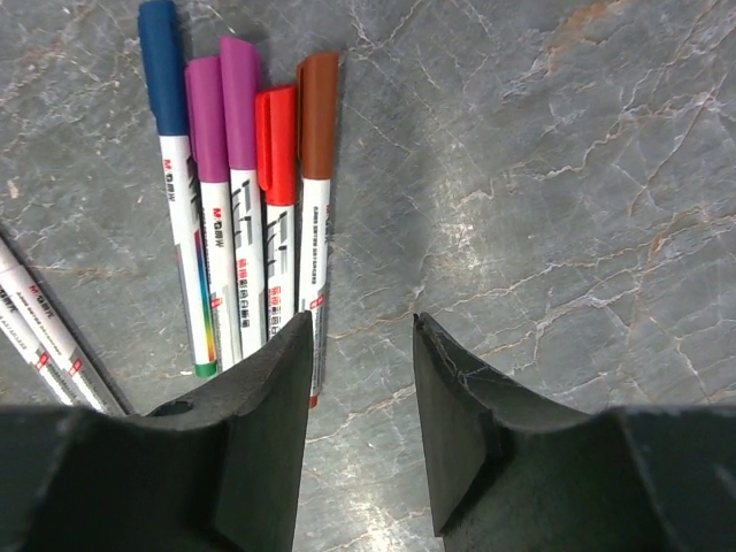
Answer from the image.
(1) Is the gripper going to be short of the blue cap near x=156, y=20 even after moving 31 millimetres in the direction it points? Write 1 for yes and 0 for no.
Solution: 1
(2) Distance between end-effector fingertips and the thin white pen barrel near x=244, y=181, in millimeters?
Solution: I'd put it at 67 millimetres.
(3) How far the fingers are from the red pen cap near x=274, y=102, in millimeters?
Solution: Approximately 81 millimetres.
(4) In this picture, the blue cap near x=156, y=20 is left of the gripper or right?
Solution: The blue cap near x=156, y=20? left.
